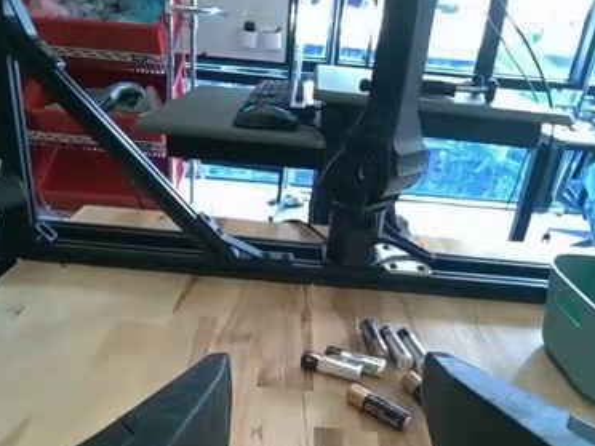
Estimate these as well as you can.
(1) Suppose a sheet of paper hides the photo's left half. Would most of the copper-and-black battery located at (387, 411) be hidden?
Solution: no
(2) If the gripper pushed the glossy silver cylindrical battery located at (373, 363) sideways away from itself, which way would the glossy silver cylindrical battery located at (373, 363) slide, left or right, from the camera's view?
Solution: right
